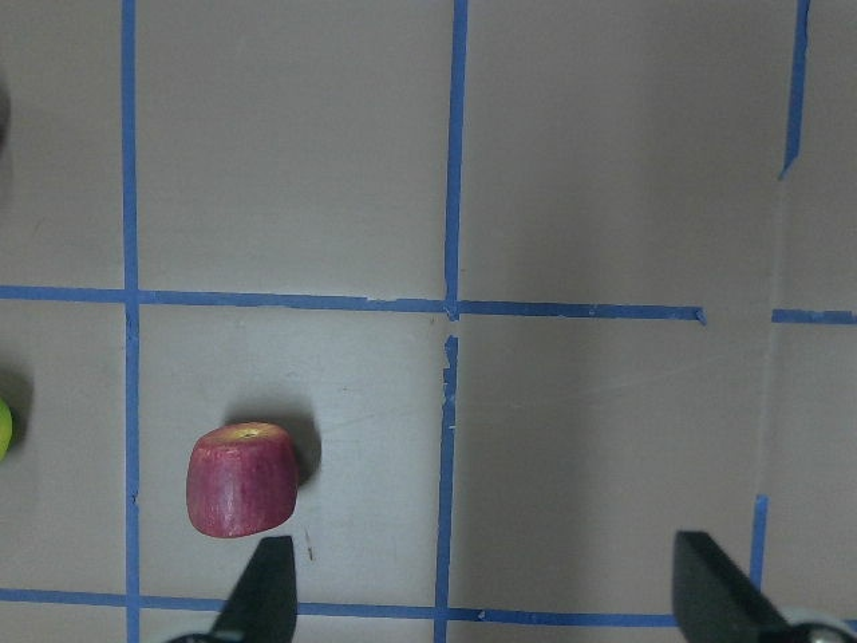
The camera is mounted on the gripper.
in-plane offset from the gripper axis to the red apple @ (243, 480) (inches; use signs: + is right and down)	(-5.4, 2.8)
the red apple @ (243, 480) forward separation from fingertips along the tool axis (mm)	238
